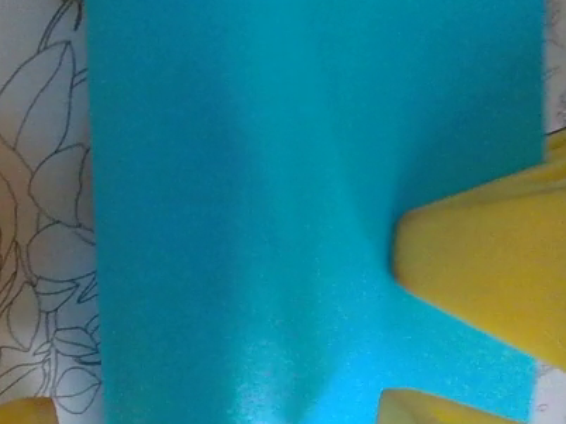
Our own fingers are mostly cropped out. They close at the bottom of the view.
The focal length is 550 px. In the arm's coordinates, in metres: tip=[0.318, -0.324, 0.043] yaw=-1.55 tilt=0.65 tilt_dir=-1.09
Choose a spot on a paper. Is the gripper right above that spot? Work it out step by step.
Paper: pixel (302, 92)
Where the gripper would land: (203, 408)
Gap right in the picture ≈ 0.022 m
Gap up in the picture ≈ 0.055 m
Picture right, in the arm's axes = (cos(yaw), sin(yaw)) = (cos(-1.55), sin(-1.55)) = (0.021, -1.000)
Picture up, in the arm's axes = (-sin(yaw), cos(yaw)) = (1.000, 0.021)
Move = gap right · picture right + gap up · picture up = 0.022 · (0.021, -1.000) + 0.055 · (1.000, 0.021) = (0.055, -0.021) m
Goal = tip + move = (0.318, -0.324) + (0.055, -0.021) = (0.373, -0.345) m
Length of the move = √(0.055² + (-0.021)²) = 0.059 m
Lined up (within 0.02 m)? 0.059 ≥ 0.02, so no
